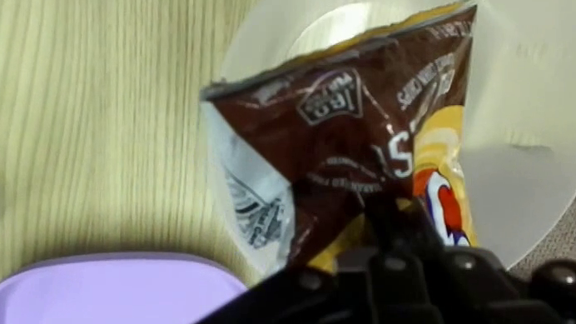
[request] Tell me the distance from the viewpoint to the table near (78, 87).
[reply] ~340 mm
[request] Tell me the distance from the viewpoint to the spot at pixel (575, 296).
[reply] ~115 mm
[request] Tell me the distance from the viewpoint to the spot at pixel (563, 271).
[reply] ~122 mm
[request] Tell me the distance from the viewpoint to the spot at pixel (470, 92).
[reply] ~373 mm
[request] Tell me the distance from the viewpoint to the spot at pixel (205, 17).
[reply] ~336 mm
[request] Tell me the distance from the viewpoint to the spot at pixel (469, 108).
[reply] ~376 mm
